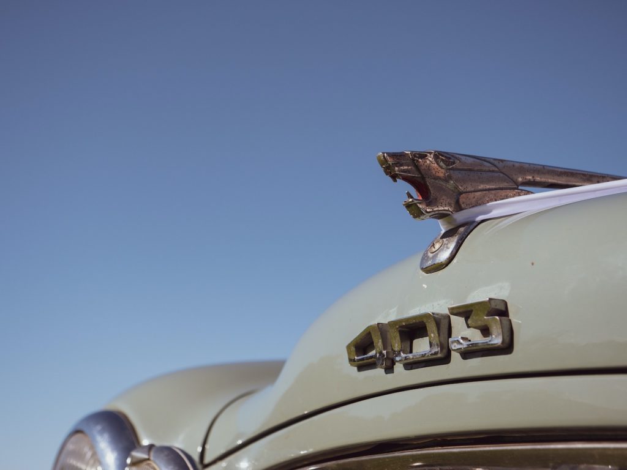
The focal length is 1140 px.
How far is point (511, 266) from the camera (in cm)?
89.3
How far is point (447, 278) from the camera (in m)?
0.940
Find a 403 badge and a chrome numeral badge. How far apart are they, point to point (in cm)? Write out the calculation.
403 badge: pixel (436, 333), depth ~ 90.8 cm
Chrome numeral badge: pixel (485, 323), depth ~ 87.5 cm
Difference across the image ~ 3.5 cm
Depth difference = 90.8 - 87.5 = 3.3 cm
Distance = sqrt(difference across the image**2 + depth difference**2) = sqrt(3.5**2 + 3.3**2) = 4.8 cm
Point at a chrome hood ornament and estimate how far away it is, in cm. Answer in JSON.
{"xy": [471, 180], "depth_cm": 96.9}
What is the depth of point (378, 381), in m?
0.972
